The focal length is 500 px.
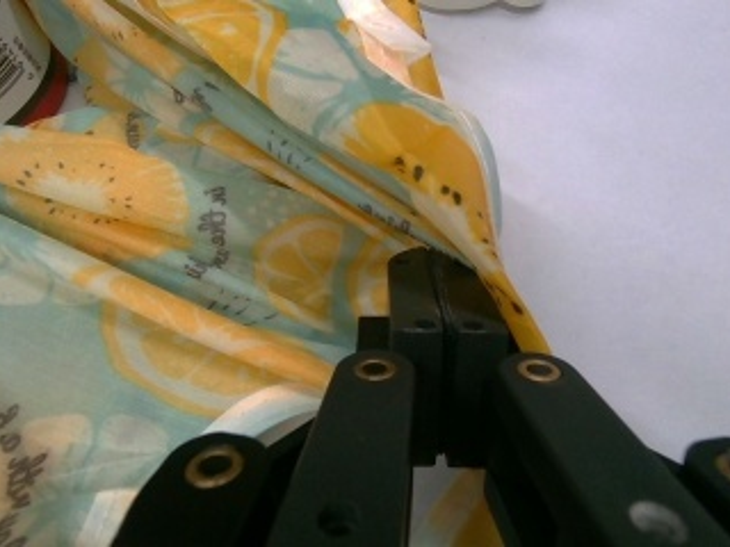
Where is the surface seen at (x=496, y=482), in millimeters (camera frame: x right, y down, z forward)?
(20, 31, 73)

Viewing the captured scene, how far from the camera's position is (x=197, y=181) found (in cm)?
10.0

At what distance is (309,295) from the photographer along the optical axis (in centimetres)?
9.7

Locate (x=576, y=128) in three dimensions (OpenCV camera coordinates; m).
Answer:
(0.057, -0.039, 0.132)

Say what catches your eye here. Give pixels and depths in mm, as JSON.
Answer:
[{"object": "lemon-print cloth", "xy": [133, 229], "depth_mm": 99}]

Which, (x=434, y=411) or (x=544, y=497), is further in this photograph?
(x=434, y=411)

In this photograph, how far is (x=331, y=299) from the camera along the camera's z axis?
0.317 ft

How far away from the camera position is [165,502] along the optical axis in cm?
5.3

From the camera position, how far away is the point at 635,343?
0.105 m

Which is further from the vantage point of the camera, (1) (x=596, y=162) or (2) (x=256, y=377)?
(1) (x=596, y=162)

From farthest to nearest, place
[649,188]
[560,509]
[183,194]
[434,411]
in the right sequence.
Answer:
[649,188], [183,194], [434,411], [560,509]

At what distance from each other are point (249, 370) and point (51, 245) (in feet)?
0.153

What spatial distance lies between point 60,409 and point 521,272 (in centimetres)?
9.7

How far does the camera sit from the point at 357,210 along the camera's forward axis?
0.321ft

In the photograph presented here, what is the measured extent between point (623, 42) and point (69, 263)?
6.20 inches

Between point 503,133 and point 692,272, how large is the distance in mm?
58

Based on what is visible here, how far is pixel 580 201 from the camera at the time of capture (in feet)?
0.400

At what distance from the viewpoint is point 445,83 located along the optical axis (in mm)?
142
